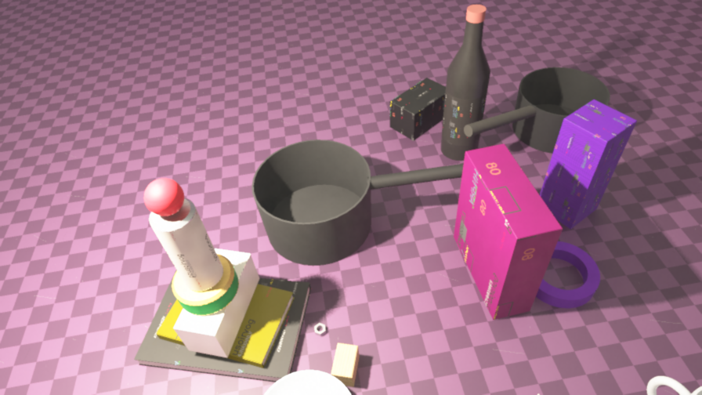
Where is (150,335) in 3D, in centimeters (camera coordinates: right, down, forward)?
(-30.6, 21.0, 73.3)

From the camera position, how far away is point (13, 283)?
84.2 centimetres

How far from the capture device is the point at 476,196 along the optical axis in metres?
0.691

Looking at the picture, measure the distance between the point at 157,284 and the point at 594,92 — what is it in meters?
0.923

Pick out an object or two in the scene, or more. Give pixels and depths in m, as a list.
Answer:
- bottle (465, 88): 0.850 m
- ball (164, 197): 0.524 m
- block (345, 364): 0.664 m
- pot (323, 194): 0.931 m

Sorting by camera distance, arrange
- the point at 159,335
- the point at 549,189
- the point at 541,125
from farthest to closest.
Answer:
1. the point at 541,125
2. the point at 549,189
3. the point at 159,335

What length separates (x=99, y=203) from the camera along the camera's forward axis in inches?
37.94

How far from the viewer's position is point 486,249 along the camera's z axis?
2.279ft

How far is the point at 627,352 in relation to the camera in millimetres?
684

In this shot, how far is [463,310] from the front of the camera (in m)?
0.746

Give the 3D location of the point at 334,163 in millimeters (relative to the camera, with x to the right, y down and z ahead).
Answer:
(-32, -64, 903)

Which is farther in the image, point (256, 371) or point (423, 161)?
point (423, 161)

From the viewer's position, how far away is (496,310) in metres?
0.711

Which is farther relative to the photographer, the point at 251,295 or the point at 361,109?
the point at 361,109

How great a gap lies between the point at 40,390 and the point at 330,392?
43.1cm

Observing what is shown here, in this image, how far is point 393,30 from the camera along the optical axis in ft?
4.438

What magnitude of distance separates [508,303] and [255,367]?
377 mm

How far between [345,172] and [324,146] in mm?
65
